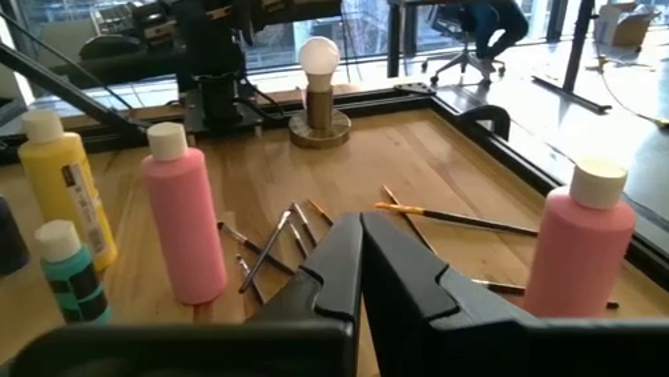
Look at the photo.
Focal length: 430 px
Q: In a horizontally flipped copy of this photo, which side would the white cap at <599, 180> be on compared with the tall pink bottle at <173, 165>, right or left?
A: left
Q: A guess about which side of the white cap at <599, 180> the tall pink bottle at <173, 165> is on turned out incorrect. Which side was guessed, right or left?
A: right
